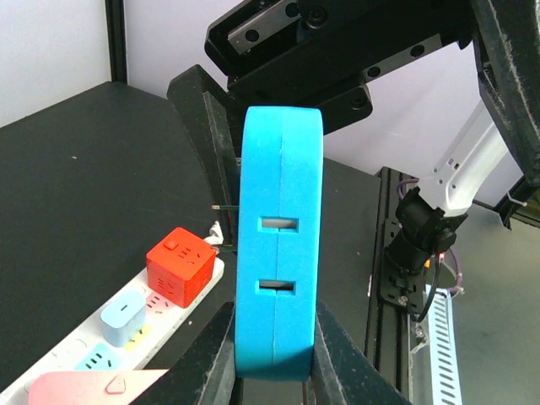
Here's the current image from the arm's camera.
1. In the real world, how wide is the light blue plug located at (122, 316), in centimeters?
~5.2 cm.
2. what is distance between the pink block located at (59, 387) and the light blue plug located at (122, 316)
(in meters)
~0.073 m.
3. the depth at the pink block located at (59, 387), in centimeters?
~28.1 cm.
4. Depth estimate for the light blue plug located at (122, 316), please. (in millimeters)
~327 mm.
